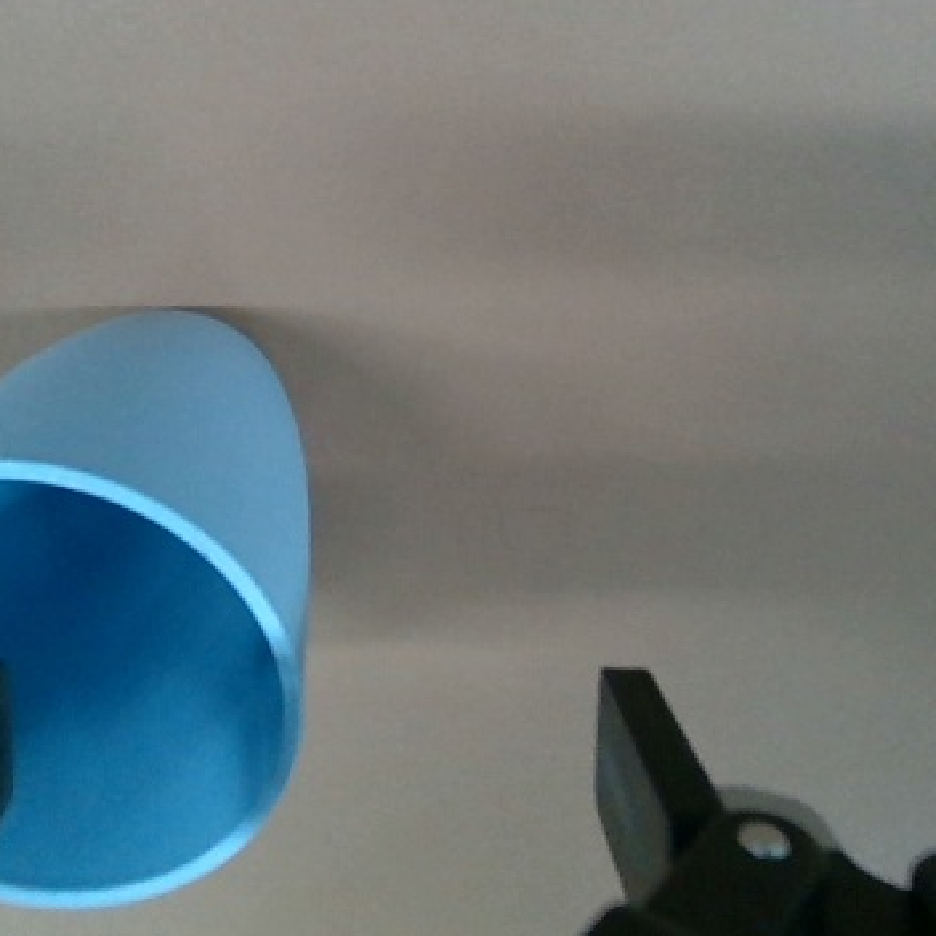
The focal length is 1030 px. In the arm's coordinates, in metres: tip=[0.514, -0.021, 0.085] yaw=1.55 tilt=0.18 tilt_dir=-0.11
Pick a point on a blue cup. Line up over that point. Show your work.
Blue cup: at (94, 530)
Going straight down, the gripper lands at: (313, 695)
Offset right in the image: about -0.055 m
Offset up in the image: about -0.009 m, ignoring height (the point only appears above the landing spot because of the viewpoint)
Image right, in the arm's axes = (cos(yaw), sin(yaw)) = (cos(1.55), sin(1.55)) = (0.021, 1.000)
Image up, in the arm's axes = (-sin(yaw), cos(yaw)) = (-1.000, 0.021)
Move = offset right * image right + offset up * image up = -0.055 * (0.021, 1.000) + (-0.009) * (-1.000, 0.021) = (0.008, -0.055) m
New position = tip + move = (0.514, -0.021) + (0.008, -0.055) = (0.522, -0.076) m
Length of the move = sqrt(0.008^2 + (-0.055)^2) = 0.056 m
Lined up before moving (within 0.02 m)? 0.056 >= 0.02, so no
